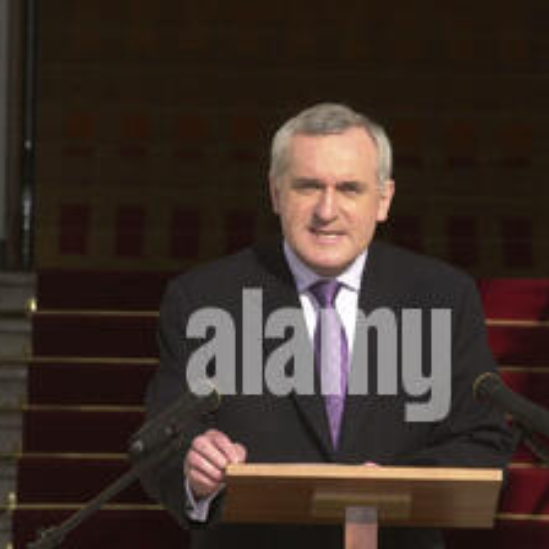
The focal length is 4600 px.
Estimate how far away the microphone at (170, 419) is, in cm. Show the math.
Edges: (129, 450), (217, 389)
Real span across the line of sight ≈ 18.7 cm
Span in the image = √((217 - 129)² + (450 - 389)²) = 107 px
Depth = focal length × real span / span in the image = 4600 × 18.7 / 107 = 803.9 cm
